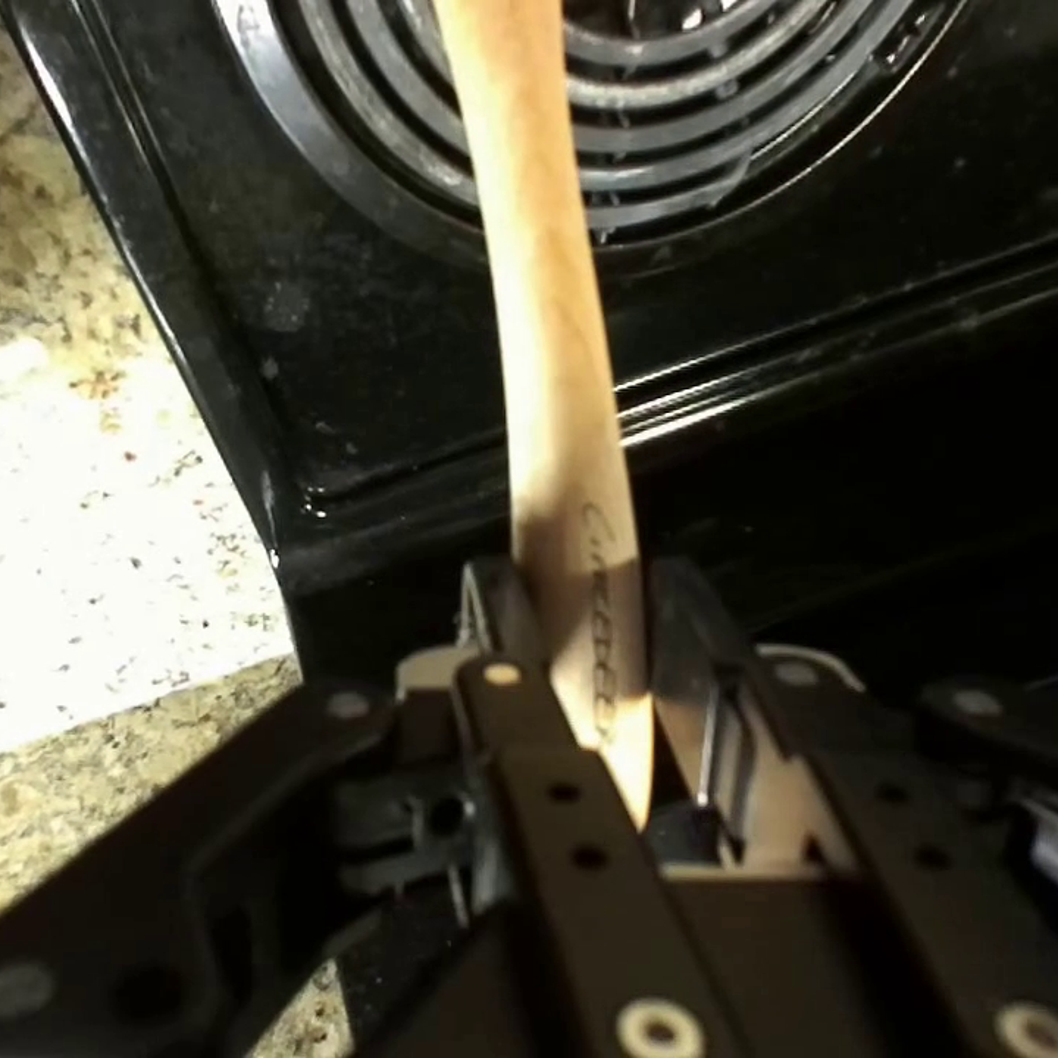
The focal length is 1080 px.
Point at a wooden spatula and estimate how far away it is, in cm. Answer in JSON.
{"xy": [572, 501], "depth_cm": 15.9}
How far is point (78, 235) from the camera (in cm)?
35.8
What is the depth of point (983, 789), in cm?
11.3
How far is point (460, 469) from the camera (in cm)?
37.4
